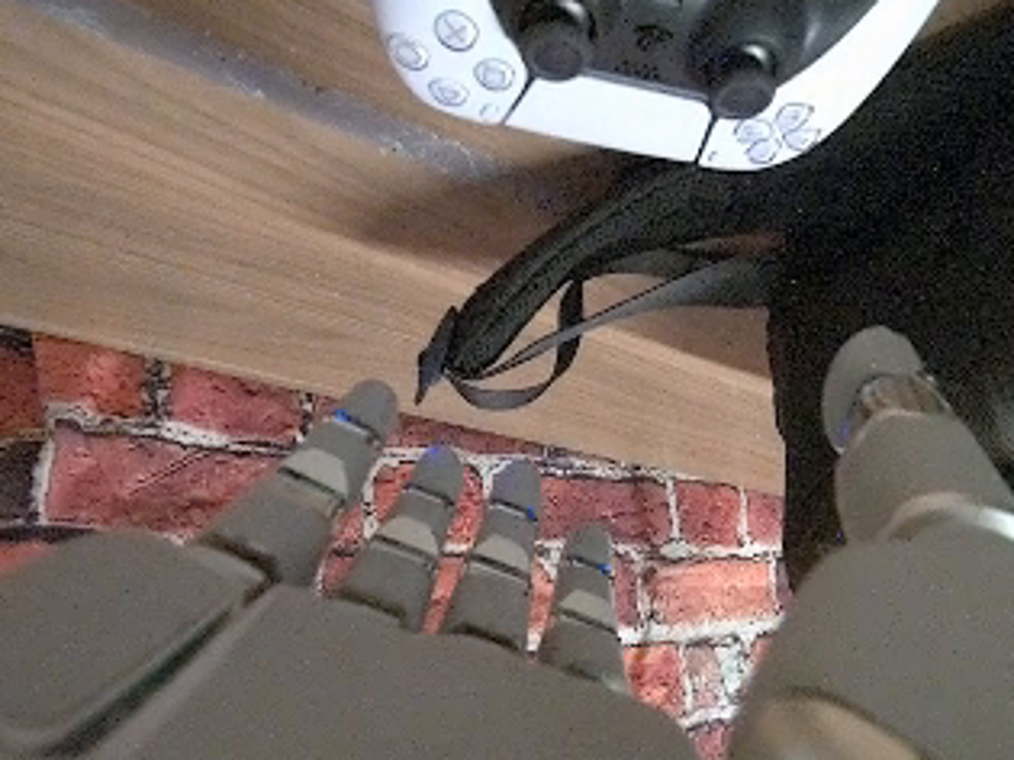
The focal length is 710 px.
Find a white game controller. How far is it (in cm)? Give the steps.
Location: (606, 20)
Edges: (378, 16), (925, 16)
Span in pixels = 925 − 378 = 547 px
Physical span ≈ 14.1 cm
Depth = focal length × physical span / span in pixels = 710 × 14.1 / 547 = 18.3 cm
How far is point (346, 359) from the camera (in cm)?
44.8
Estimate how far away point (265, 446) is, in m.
0.479
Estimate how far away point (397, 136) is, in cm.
27.9
